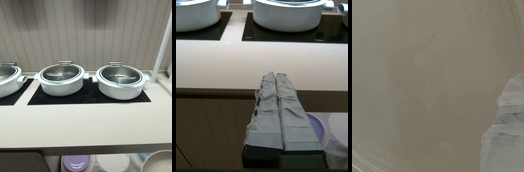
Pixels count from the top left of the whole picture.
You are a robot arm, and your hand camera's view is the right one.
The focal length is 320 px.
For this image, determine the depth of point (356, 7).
19.9cm

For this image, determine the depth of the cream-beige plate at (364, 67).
21.5cm

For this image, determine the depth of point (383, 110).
22.0cm

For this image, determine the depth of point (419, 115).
20.5cm

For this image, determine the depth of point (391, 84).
20.9cm

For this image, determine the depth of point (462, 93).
17.7cm

